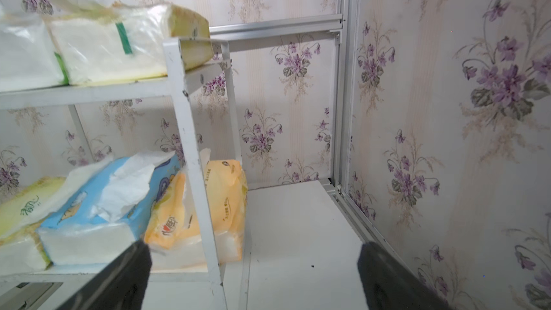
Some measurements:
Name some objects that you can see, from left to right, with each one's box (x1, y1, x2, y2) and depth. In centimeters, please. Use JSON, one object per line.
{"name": "blue tissue pack", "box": [37, 155, 180, 265], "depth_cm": 21.3}
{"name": "yellow tissue pack", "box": [47, 3, 213, 85], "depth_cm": 15.7}
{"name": "yellow tissue pack", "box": [144, 160, 248, 270], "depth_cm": 20.5}

